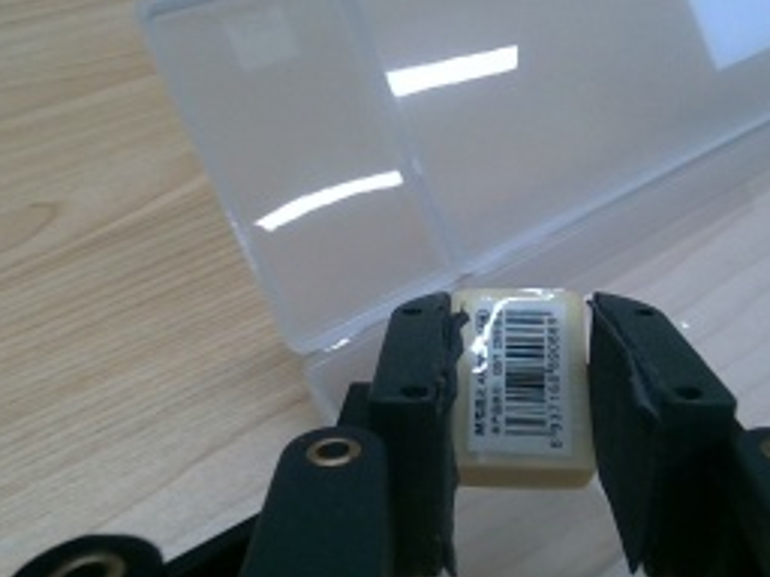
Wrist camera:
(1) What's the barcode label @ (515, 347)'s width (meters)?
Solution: Maybe 0.015 m.
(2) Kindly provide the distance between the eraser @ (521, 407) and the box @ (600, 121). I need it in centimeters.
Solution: It comes to 10.0 cm.
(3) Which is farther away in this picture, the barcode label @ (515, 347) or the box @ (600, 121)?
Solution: My answer is the box.
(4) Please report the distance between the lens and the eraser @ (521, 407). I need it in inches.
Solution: It's 3.8 in away.
